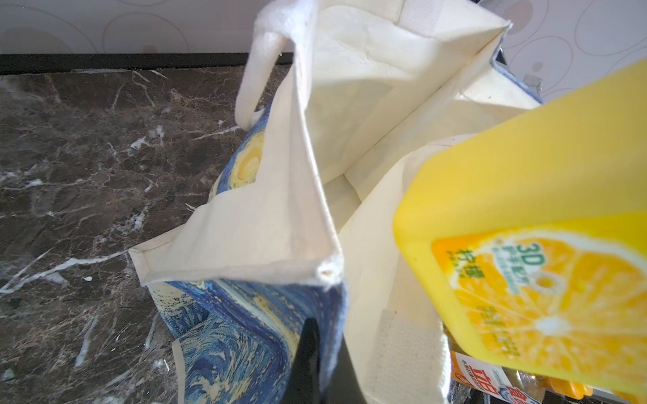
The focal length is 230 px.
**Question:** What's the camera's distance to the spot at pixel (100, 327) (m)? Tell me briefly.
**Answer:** Looks like 0.23m.

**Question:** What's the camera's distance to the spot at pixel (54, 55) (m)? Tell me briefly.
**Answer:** Looks like 0.28m.

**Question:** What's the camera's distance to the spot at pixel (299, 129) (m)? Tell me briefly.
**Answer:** Looks like 0.08m.

